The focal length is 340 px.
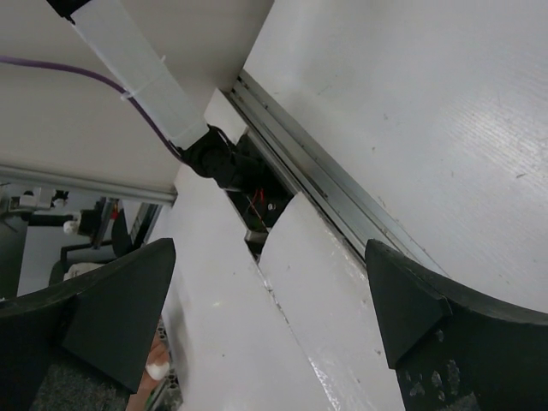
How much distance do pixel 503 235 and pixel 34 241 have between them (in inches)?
85.59

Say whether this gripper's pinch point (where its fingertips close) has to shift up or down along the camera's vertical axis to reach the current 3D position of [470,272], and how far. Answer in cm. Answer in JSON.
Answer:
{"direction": "down", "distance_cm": 4.5}

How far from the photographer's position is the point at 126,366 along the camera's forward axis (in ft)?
0.34

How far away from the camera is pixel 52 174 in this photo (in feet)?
2.26

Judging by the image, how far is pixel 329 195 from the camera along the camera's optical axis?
0.47m

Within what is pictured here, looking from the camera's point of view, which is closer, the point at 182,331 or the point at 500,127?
the point at 500,127

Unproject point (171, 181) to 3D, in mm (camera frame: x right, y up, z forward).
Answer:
(-278, 56, 849)

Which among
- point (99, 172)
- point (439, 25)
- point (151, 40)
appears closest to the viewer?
point (439, 25)

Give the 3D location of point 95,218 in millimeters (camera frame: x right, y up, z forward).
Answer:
(-756, -64, 1355)

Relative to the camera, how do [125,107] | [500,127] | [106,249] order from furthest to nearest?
[106,249] → [125,107] → [500,127]

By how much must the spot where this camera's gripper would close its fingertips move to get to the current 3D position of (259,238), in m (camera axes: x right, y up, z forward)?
(-0.031, -0.041, 0.421)

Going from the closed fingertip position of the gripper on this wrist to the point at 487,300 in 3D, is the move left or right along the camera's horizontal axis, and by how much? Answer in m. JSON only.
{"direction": "right", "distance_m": 0.056}

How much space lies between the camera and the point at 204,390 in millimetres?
623

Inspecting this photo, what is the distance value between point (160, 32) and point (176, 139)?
33.0 centimetres

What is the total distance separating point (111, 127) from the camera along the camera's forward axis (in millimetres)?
703

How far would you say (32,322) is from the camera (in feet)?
0.21

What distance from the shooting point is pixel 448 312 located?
7.5 cm

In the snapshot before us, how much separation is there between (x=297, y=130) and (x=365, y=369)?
0.35 metres

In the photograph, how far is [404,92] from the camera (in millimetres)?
388

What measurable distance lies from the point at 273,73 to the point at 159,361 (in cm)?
63.3

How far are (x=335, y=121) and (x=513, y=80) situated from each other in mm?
216

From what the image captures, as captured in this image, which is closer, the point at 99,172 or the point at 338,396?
the point at 338,396

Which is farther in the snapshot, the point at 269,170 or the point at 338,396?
the point at 269,170

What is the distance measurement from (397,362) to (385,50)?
40.4 centimetres

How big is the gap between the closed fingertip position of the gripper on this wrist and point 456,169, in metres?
0.26

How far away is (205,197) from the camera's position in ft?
2.38

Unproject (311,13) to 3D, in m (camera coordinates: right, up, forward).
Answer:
(0.048, 0.308, 0.542)
